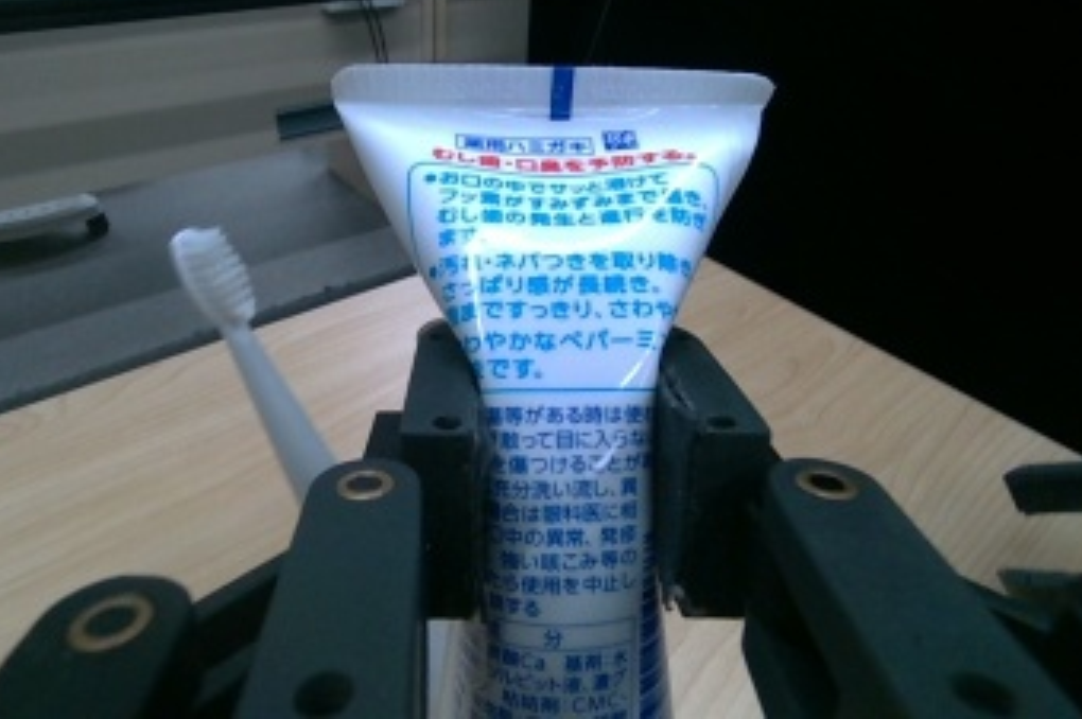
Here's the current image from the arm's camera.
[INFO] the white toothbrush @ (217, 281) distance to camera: 16.0 cm
